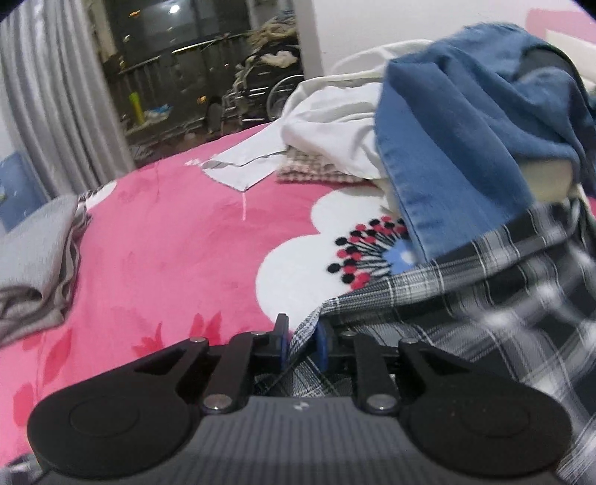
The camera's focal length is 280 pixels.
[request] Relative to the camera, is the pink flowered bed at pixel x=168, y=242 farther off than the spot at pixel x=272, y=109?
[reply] no
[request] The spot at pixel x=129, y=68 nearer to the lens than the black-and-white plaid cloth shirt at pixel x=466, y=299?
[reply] no
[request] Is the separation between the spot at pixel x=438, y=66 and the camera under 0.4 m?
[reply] yes
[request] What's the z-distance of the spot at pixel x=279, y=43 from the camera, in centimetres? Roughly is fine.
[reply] 150 cm
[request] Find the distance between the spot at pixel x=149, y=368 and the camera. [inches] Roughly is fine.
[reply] 3 in
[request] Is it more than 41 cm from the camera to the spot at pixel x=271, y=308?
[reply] no
